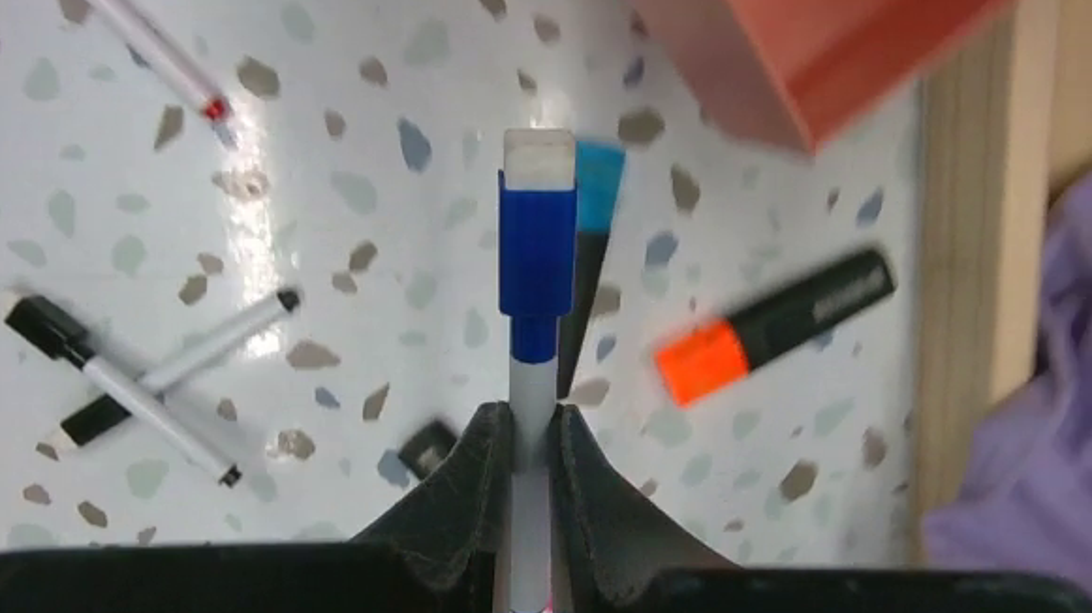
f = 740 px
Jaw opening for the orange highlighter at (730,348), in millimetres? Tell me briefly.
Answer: The orange highlighter at (730,348) has a width of 24mm.
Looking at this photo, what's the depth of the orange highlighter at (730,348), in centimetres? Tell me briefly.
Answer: Relative to the camera, the orange highlighter at (730,348) sits at a depth of 30.4cm.
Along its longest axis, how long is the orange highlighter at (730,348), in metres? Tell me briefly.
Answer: The physical length of the orange highlighter at (730,348) comes to roughly 0.106m.
